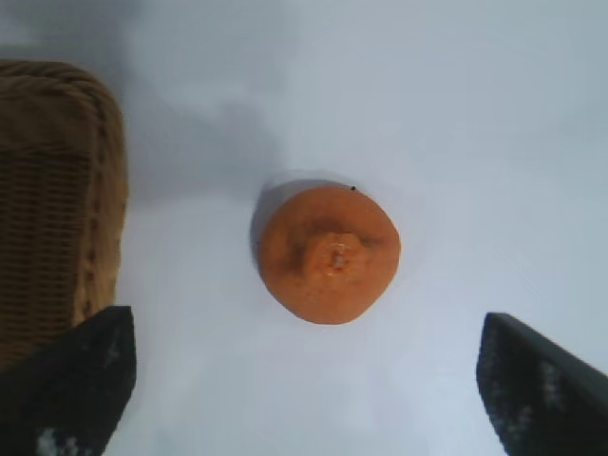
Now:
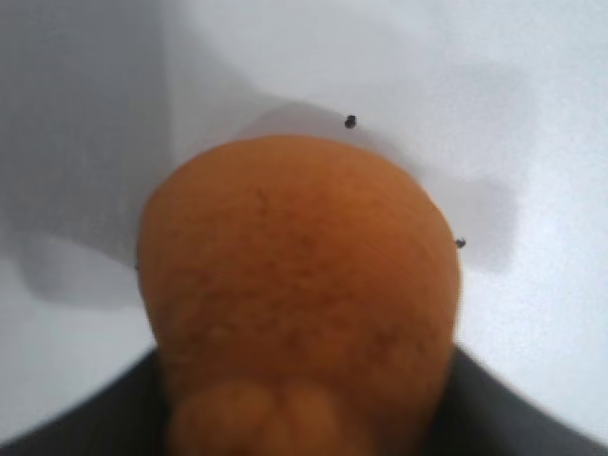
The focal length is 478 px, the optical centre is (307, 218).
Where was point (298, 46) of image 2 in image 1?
[339, 157]
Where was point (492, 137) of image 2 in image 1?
[408, 196]
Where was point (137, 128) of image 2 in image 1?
[275, 180]
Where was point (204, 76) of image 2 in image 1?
[304, 164]
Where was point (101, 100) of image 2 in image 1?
[264, 169]
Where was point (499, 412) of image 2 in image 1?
on the gripper
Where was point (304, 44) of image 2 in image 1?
[342, 156]
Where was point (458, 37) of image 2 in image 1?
[395, 159]
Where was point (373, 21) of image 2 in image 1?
[366, 151]
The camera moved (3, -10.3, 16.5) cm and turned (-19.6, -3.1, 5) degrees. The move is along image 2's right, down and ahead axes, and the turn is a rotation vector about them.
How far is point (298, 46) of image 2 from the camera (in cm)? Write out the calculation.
Match in image 1: (339, 157)
Lens distortion: small
Without the rotation = (339, 157) rotated by (19.6, 3.1, -5) degrees = (357, -29)
Shift in y = -29 - 46 = -75 px
Pixels from centre = -29 - 218 = -247 px
Depth = (focal length * move down - pixels from centre * move ahead) / shift = (478 * (-10.3) - (-247) * 16.5) / (-75) = (-4923.4 - (-4075.5)) / (-75) = -847.9 / (-75) = 11.3 cm
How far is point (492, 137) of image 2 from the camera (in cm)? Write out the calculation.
Match in image 1: (408, 196)
Lens distortion: small
Without the rotation = (408, 196) rotated by (19.6, 3.1, -5) degrees = (435, 10)
Shift in y = 10 - 137 = -127 px
Pixels from centre = 10 - 218 = -208 px
Depth = (focal length * move down - pixels from centre * move ahead) / shift = (478 * (-10.3) - (-208) * 16.5) / (-127) = (-4923.4 - (-3432)) / (-127) = -1491.4 / (-127) = 11.7 cm
